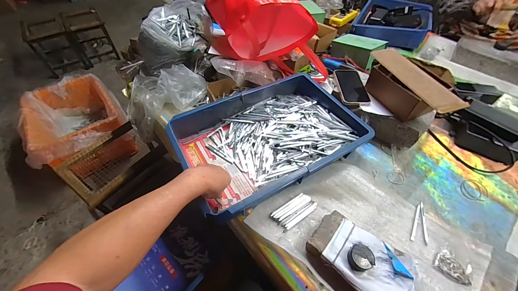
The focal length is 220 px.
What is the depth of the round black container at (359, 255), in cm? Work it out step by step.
Opposite edges: (361, 243), (361, 271)
True size ≈ 5.0 cm
Size in the image = 271 − 243 = 28 px
Depth = focal length × true size / size in the image = 220 × 5.0 / 28 = 39.3 cm
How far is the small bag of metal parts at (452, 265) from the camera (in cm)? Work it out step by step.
Opposite edges: (435, 255), (471, 284)
True size ≈ 8.7 cm
Size in the image = √((471 − 435)² + (284 − 255)²) = 46 px
Depth = focal length × true size / size in the image = 220 × 8.7 / 46 = 41.6 cm
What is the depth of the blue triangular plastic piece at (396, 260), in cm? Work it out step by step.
Opposite edges: (382, 241), (413, 279)
True size ≈ 8.5 cm
Size in the image = √((413 − 382)² + (279 − 241)²) = 49 px
Depth = focal length × true size / size in the image = 220 × 8.5 / 49 = 38.2 cm
